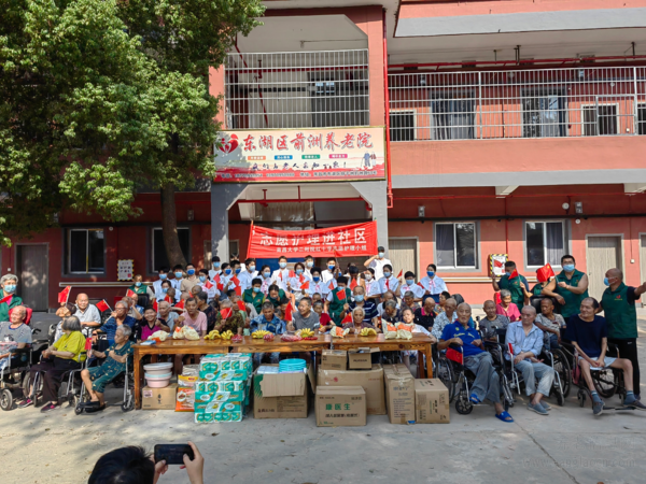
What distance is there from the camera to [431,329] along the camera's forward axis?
7.46 metres

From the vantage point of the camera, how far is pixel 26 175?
870 centimetres

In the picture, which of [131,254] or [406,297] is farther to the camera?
[131,254]

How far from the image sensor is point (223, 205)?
1121 cm

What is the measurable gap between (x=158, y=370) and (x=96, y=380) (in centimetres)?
83

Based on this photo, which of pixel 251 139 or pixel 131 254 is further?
pixel 131 254

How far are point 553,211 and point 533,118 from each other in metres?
2.93

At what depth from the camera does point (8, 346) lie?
663 centimetres

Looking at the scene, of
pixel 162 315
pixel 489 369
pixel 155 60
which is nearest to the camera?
pixel 489 369

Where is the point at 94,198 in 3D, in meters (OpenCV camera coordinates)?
(-4.25, -0.81, 8.54)

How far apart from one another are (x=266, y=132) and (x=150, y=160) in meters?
2.96

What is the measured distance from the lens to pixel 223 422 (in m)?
5.70

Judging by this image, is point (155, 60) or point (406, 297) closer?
point (406, 297)

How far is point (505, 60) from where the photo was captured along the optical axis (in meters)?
14.6

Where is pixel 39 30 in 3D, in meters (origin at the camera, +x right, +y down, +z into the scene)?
(-4.62, -3.44, 7.48)

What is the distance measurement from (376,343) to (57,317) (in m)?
11.8

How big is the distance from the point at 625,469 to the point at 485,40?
41.9ft

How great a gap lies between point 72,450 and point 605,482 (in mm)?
5200

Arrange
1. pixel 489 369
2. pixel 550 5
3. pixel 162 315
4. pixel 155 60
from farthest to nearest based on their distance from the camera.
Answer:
pixel 550 5 > pixel 155 60 > pixel 162 315 > pixel 489 369

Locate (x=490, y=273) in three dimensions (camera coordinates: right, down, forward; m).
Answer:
(5.10, 0.97, 14.00)

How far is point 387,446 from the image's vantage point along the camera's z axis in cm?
484

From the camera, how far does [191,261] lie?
560 inches

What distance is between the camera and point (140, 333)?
24.1 ft
